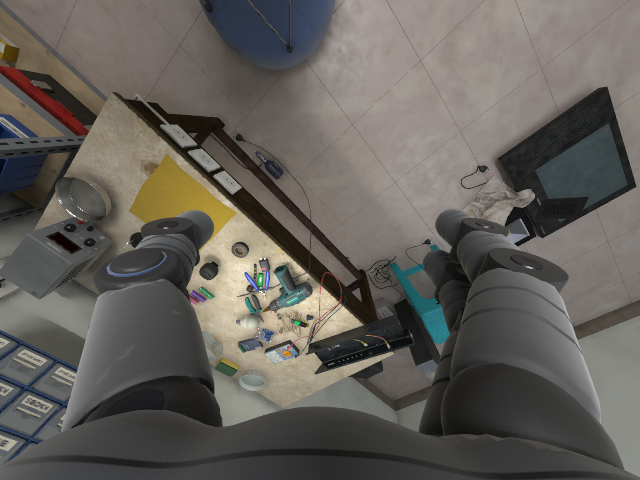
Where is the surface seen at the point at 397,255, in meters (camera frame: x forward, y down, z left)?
(1.530, 0.105, -0.527)

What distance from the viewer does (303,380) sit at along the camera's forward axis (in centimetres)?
115.5

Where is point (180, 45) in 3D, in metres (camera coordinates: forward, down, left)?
(1.059, -0.915, 0.656)

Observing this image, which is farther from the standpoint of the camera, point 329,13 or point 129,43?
point 129,43

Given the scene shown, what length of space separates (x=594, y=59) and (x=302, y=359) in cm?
193.8

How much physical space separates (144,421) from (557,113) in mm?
1767

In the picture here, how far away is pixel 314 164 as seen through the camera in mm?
1281

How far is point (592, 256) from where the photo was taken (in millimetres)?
1482

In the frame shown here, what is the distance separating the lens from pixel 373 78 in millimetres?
1091

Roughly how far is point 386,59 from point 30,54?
1.615 meters

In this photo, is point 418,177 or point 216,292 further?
point 418,177

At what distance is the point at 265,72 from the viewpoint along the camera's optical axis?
3.592ft

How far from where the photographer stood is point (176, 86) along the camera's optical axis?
3.719 ft

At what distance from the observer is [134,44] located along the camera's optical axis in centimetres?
106.3

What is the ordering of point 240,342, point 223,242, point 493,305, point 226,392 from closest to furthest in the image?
point 493,305, point 223,242, point 240,342, point 226,392

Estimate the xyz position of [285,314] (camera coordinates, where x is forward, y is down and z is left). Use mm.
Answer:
(952, 315, 146)

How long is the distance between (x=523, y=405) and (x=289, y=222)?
1436mm

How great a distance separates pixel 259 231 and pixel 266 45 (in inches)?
29.53

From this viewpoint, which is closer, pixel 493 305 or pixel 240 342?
pixel 493 305

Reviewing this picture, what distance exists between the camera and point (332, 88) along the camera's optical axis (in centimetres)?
111.5

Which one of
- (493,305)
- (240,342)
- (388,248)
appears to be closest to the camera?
(493,305)

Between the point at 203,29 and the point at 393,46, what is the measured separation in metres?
0.874

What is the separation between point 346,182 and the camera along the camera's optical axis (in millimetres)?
1320
